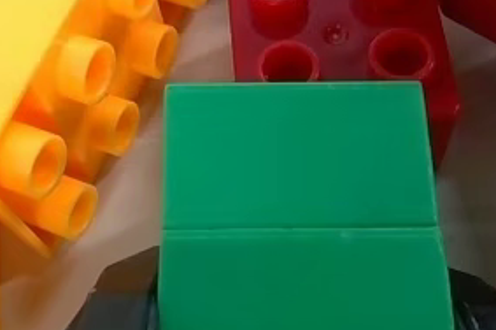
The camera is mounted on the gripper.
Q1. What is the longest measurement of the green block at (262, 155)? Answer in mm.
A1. 33 mm

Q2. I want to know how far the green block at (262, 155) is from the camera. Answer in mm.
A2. 86 mm

